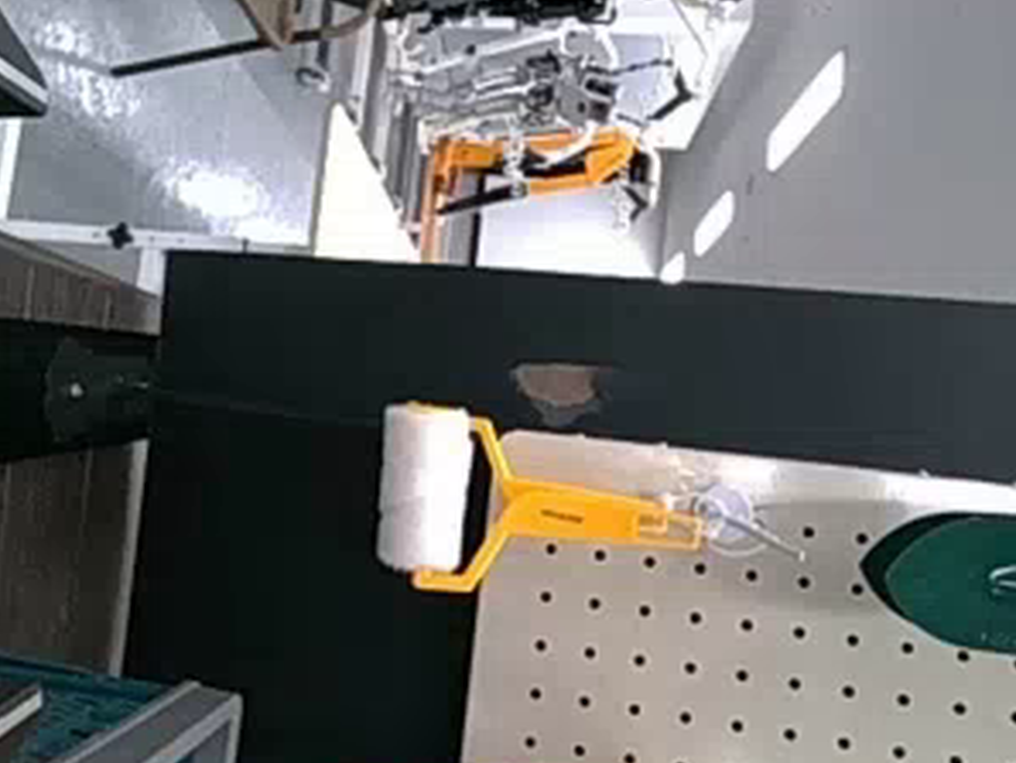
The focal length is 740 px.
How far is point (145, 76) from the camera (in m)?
1.77
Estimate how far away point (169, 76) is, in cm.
188.8
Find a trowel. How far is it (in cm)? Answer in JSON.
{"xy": [980, 590], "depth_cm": 32.7}
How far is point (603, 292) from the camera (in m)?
0.50
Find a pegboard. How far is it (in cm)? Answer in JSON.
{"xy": [641, 648], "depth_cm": 43.8}
